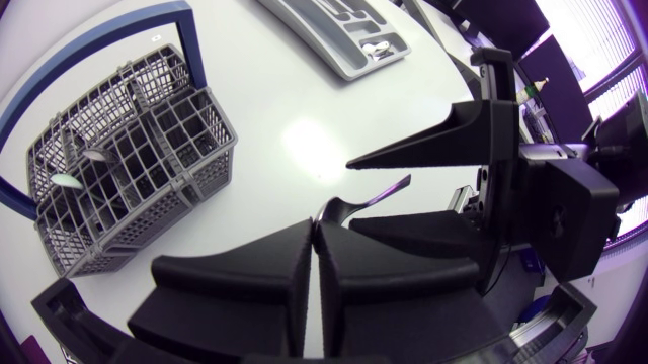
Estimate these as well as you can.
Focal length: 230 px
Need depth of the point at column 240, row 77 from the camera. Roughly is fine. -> 339 mm
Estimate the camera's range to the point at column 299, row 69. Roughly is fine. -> 386 mm
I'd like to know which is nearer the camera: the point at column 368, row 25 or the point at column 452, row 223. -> the point at column 452, row 223
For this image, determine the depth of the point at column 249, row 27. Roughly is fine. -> 387 mm
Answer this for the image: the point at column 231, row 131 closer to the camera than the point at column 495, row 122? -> nope
